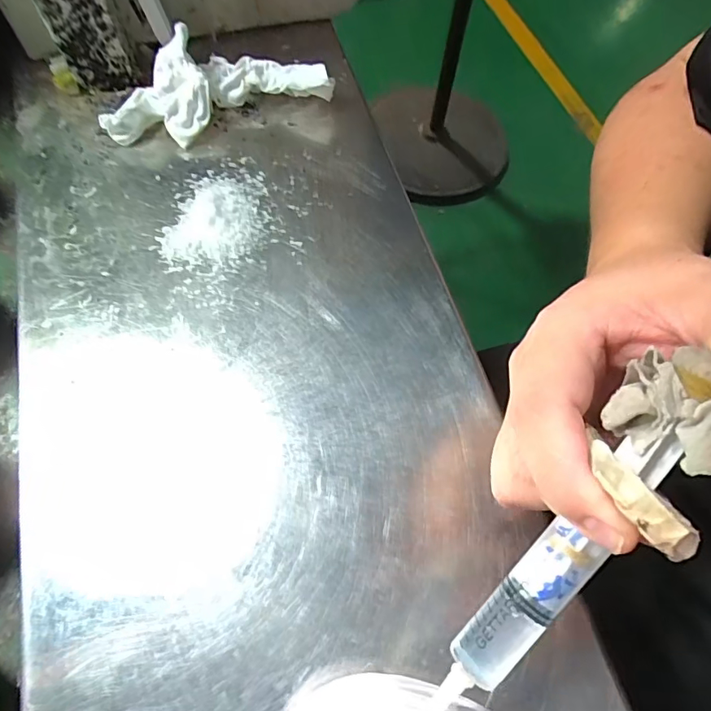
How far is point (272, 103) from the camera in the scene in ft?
1.106

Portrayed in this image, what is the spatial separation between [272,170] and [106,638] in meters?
0.267

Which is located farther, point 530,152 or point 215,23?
point 530,152

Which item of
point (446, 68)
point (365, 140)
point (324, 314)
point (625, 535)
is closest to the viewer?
point (625, 535)

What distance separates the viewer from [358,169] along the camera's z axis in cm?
31.8

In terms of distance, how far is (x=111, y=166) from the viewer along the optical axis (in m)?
0.308

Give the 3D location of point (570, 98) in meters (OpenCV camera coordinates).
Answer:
(0.563, -0.674, 1.272)

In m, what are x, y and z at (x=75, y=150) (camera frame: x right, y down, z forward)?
(-0.180, -0.132, 0.312)

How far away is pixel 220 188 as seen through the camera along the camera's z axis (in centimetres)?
30.3

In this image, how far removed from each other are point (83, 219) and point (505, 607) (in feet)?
0.982

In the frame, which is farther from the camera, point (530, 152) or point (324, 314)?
point (530, 152)

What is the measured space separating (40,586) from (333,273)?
206mm

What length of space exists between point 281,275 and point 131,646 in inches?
7.56

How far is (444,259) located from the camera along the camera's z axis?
1132mm

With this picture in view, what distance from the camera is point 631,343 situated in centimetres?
15.9

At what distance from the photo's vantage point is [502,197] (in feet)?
3.946

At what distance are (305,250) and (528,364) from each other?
17.0cm

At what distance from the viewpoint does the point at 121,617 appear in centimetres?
20.7

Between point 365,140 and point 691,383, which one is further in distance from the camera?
point 365,140

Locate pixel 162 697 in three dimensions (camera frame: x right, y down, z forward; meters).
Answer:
(-0.078, 0.138, 0.195)

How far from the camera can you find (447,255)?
3.718 ft

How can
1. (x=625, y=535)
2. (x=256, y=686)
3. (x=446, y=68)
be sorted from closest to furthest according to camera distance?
1. (x=625, y=535)
2. (x=256, y=686)
3. (x=446, y=68)

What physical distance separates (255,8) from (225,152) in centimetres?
12.7
